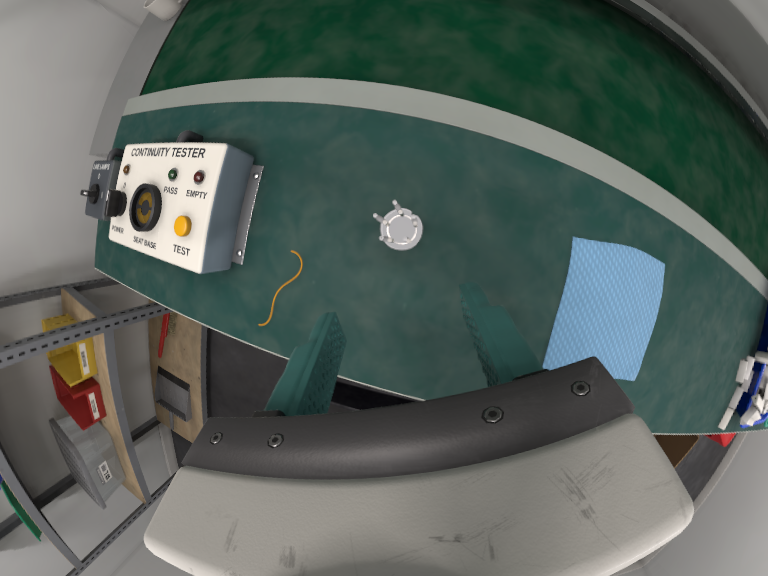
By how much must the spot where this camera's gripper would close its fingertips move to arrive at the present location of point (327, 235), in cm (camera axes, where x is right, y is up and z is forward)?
(-6.4, 6.5, 12.5)

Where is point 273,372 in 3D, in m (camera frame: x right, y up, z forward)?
(-0.476, -0.364, 1.152)

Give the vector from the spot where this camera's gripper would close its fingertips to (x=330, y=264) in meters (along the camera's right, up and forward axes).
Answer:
(-0.061, 0.037, 0.128)

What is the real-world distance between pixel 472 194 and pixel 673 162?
30.3cm

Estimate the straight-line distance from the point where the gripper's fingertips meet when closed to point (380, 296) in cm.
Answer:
12.7

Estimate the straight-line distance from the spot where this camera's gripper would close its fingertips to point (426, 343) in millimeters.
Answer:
138

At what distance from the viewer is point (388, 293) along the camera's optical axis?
27.7 cm

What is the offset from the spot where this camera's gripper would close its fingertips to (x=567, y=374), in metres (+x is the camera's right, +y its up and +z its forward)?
(0.033, -0.006, -0.097)

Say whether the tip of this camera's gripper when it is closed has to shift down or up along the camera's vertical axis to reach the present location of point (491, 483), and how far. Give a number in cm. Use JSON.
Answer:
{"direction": "down", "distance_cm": 1.9}

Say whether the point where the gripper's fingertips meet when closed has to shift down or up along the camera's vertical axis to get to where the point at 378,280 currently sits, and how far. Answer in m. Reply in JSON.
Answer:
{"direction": "up", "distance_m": 0.021}

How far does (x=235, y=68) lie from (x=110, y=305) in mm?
1210

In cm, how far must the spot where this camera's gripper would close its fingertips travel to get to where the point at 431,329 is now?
13.3

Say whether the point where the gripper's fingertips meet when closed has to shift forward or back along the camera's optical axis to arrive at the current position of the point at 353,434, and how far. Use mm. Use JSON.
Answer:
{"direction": "back", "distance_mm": 94}

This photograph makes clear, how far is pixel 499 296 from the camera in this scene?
264 millimetres

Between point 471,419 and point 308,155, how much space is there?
285mm

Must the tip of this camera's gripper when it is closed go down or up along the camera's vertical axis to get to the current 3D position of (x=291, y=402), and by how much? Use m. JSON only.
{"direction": "down", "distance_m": 0.026}

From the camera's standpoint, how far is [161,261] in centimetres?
31.0

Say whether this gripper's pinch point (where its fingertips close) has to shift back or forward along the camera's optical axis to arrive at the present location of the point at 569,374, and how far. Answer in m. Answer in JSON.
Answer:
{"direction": "back", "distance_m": 0.097}

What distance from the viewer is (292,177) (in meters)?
0.273

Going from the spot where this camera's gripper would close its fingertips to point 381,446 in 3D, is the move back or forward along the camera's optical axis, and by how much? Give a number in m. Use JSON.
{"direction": "back", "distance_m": 0.098}
